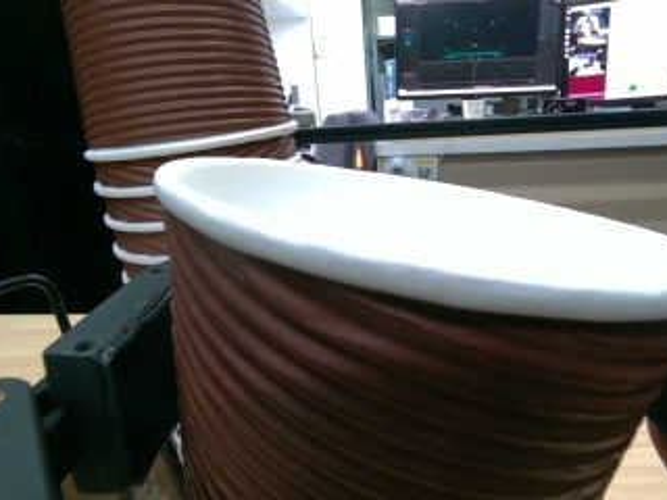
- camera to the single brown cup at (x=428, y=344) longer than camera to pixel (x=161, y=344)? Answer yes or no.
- No
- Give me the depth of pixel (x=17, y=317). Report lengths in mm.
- 547 millimetres
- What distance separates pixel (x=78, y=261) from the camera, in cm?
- 131.6 centimetres
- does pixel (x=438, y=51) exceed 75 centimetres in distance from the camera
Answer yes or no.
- Yes
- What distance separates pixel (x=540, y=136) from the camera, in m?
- 1.331 metres
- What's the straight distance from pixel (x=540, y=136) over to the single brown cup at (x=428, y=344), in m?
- 1.472 metres
